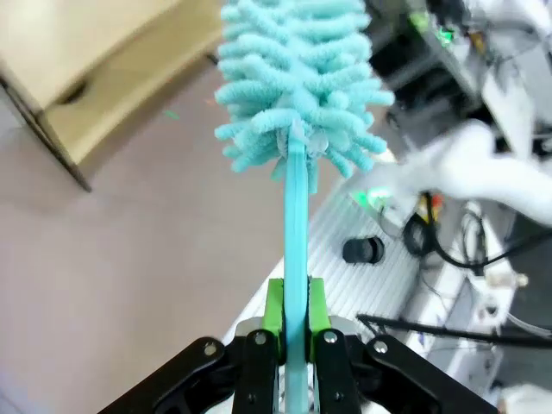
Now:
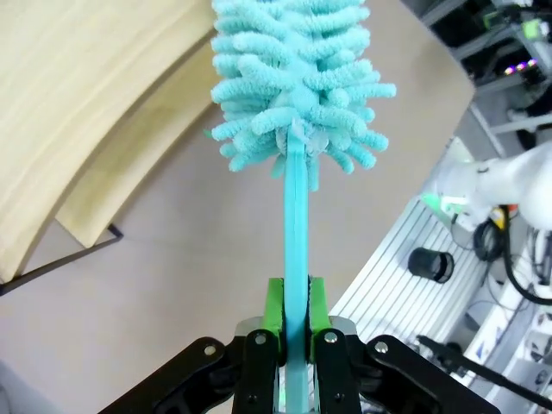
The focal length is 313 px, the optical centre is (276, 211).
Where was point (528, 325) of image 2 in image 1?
[469, 318]
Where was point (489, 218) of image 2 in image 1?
[415, 213]
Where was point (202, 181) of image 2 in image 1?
[160, 151]
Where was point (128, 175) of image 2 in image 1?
[111, 115]
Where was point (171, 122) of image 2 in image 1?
[148, 82]
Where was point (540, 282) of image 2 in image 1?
[475, 274]
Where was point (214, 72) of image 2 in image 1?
[183, 53]
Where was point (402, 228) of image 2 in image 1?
[333, 218]
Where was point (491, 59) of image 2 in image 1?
[421, 90]
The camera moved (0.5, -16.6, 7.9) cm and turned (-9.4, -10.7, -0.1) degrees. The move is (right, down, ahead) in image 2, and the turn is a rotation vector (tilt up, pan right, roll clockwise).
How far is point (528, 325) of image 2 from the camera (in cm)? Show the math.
Match in image 1: (469, 318)
Lens distortion: too large to triangulate
Depth ≈ 78.5 cm
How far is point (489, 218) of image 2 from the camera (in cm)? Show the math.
Match in image 1: (415, 213)
Lens distortion: too large to triangulate
Depth ≈ 82.6 cm
